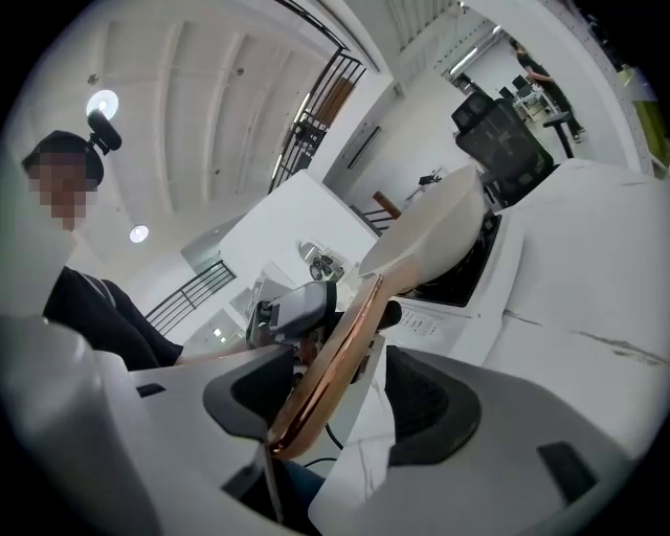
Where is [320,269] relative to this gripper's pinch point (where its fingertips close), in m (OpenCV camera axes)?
(-0.179, -0.050, 1.889)

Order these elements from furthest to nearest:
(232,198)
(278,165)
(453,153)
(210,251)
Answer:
(232,198), (210,251), (278,165), (453,153)

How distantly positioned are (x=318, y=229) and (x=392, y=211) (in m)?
1.675

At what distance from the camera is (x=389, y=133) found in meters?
2.917

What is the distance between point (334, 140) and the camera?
2.582 meters

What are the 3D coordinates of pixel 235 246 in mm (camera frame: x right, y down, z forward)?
(-2557, -581, 3617)

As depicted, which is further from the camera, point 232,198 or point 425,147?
point 232,198

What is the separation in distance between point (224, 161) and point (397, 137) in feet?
18.294

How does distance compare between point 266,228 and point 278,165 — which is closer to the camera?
point 266,228

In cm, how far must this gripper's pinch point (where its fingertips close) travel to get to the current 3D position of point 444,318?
18.2

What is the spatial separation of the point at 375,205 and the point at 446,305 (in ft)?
14.190

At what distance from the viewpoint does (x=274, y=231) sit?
2573 mm

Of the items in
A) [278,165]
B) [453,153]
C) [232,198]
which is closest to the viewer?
[453,153]

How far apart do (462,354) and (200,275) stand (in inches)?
232.97

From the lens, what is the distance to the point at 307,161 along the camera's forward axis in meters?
3.412

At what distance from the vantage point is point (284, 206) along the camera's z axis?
218.8cm

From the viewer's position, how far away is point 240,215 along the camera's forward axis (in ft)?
18.354

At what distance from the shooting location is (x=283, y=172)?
3.714 m

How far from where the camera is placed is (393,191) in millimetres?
3639

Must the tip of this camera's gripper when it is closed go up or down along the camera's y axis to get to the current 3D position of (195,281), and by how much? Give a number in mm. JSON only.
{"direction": "down", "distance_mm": 313}

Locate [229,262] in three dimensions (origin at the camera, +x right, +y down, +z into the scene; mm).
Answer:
(-3221, -217, 4304)

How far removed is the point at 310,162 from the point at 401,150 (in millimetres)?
2189

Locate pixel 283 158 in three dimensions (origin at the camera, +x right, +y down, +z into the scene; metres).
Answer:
(-1.346, -2.850, 3.479)

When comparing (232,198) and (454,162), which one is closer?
(454,162)

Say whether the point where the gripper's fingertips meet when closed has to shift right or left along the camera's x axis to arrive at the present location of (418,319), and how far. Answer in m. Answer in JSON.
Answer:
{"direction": "right", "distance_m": 0.145}

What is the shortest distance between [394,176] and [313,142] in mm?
2067

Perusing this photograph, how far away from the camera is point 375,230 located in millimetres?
1911
